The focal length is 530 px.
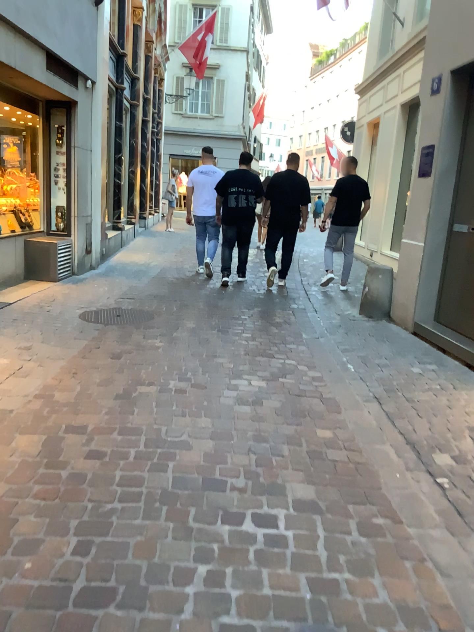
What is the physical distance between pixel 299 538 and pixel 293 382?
174 centimetres

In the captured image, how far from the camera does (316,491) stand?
2.27 meters

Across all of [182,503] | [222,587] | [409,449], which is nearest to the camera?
[222,587]

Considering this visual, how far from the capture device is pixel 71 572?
168 centimetres

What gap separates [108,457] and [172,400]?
29.2 inches

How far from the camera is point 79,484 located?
2.19 m

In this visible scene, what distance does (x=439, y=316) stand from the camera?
4609mm

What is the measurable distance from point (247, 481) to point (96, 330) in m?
2.52

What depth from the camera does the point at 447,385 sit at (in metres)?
3.74

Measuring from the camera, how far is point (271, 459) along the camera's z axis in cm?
252

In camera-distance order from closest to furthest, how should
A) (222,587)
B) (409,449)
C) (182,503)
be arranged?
(222,587) < (182,503) < (409,449)

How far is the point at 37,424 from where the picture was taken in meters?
2.72

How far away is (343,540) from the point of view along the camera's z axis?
6.41ft

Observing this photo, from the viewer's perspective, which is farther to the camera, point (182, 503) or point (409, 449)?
point (409, 449)

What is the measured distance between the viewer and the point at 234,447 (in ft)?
8.54

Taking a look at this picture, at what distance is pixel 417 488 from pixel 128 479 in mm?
1268

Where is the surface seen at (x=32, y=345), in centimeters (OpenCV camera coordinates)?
(-155, 28, 400)

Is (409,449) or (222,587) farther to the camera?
(409,449)

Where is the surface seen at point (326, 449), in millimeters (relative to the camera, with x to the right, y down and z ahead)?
(456, 712, 2668)

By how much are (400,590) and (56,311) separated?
4035mm

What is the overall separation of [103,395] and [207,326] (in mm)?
1736

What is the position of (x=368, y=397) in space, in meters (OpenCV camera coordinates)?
(0.87, 0.58, 3.46)

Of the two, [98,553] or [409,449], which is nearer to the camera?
[98,553]
